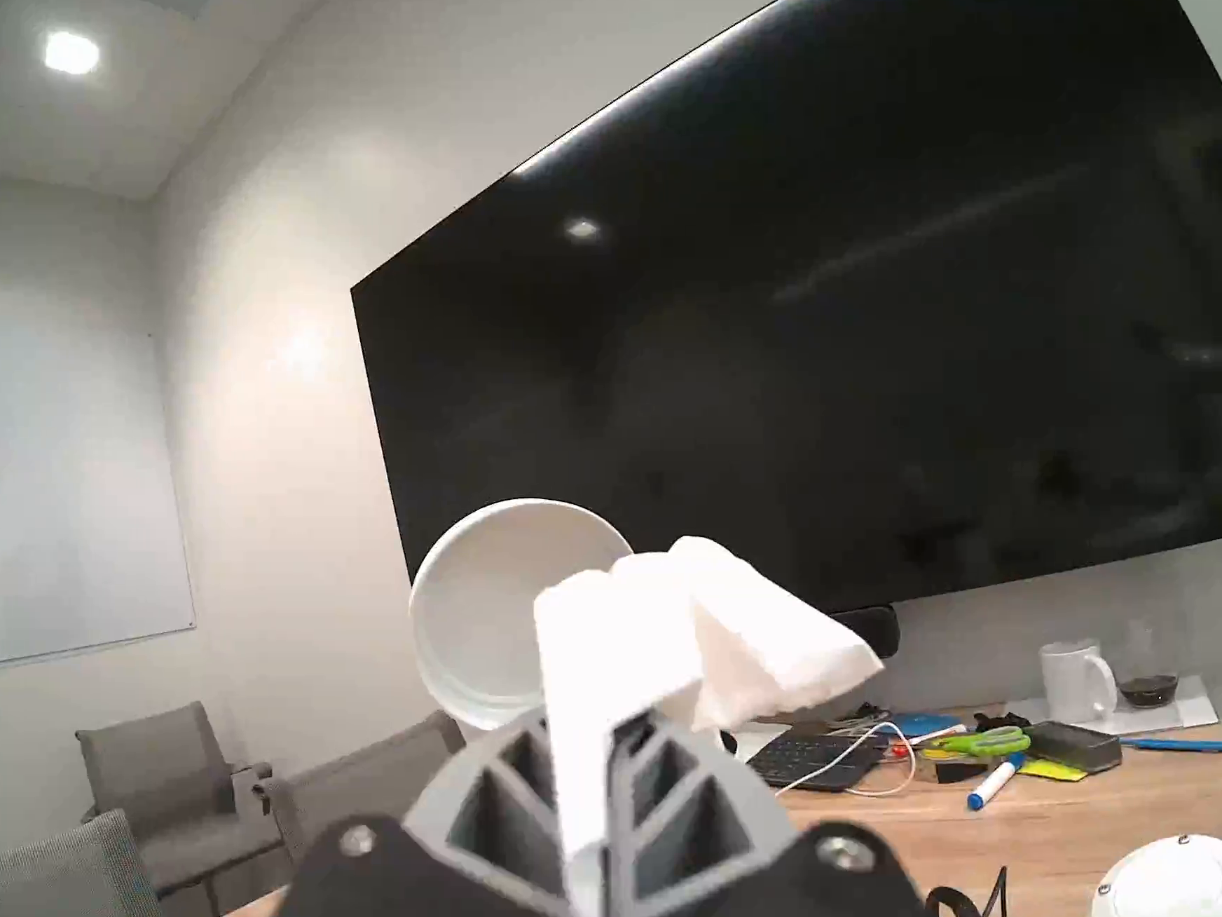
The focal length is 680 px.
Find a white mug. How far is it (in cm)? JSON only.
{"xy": [1077, 680], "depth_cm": 83.8}
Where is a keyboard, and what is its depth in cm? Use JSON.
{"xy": [790, 757], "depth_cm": 97.1}
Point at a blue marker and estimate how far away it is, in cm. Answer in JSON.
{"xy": [989, 786], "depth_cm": 71.4}
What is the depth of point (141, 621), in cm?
235.8
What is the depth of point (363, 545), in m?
1.877
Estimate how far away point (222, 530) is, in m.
2.348
